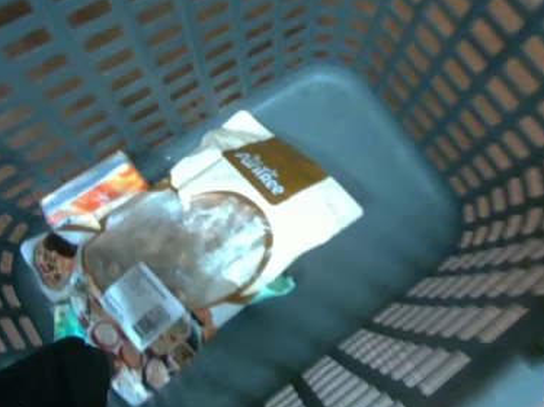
Prompt: Estimate how far the grey plastic basket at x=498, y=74 sits to the left or right of the gripper tips.
[1] right 4.8 inches
[2] left 4.8 inches
Response: [1] right 4.8 inches

Prompt: How much do I need to move up or down, in my own frame, to center the gripper on the grey plastic basket in inches?
Response: up 0.2 inches

Prompt: Suppose you drive the end effector forward by 4 inches. Would you still come up short of the grey plastic basket?
[1] Yes
[2] No
Response: [1] Yes

